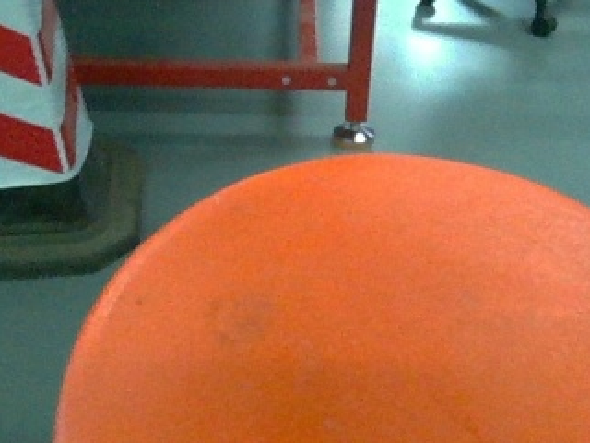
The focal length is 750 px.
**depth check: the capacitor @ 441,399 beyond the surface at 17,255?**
No

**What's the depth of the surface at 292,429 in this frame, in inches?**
Roughly 3 in

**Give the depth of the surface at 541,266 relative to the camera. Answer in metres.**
Roughly 0.08 m

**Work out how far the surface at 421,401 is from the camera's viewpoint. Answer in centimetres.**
Roughly 7 cm

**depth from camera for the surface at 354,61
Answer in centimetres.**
Roughly 130 cm

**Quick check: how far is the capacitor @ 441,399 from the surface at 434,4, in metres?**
Roughly 2.21 m

